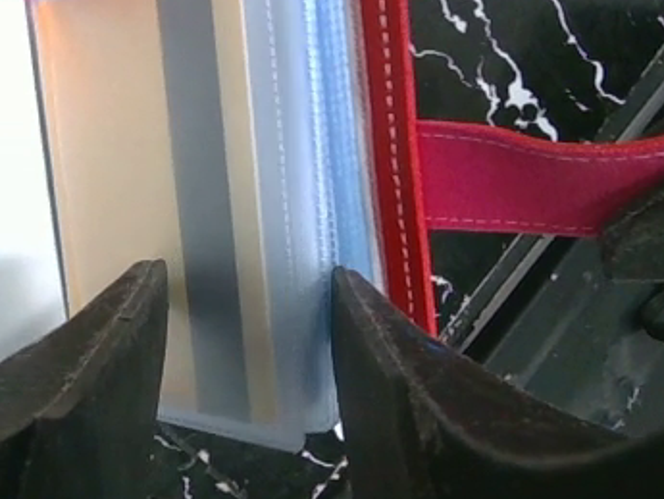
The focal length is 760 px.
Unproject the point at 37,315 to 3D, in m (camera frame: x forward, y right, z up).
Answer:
(0.156, -0.063, -0.014)

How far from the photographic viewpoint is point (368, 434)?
0.111 m

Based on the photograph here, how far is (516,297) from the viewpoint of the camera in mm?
256

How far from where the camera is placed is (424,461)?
0.077 m

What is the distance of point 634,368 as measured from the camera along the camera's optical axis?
28.7 centimetres

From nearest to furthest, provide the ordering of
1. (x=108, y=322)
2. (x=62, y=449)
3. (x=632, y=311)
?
(x=62, y=449), (x=108, y=322), (x=632, y=311)

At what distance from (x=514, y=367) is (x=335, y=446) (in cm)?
7.3

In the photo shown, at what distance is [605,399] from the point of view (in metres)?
0.282

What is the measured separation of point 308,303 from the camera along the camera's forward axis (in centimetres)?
14.1

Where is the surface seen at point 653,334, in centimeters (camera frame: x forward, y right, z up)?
(28.0, 11.2, -2.9)

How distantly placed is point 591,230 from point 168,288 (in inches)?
3.10

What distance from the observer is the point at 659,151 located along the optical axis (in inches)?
4.53

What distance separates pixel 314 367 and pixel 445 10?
122mm

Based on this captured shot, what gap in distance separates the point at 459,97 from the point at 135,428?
0.478 ft

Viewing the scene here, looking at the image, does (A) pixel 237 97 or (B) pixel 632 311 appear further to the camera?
(B) pixel 632 311

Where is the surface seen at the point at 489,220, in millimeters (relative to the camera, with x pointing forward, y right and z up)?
(136, 28, 5)

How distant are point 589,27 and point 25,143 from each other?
185 mm

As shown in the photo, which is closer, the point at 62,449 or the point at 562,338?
the point at 62,449

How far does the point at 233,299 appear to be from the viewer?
0.142 m

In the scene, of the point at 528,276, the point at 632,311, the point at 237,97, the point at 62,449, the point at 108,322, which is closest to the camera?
the point at 62,449

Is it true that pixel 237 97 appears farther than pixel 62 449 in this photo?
Yes

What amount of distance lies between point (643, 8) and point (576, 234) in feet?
0.554

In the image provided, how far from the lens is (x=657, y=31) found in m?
0.268
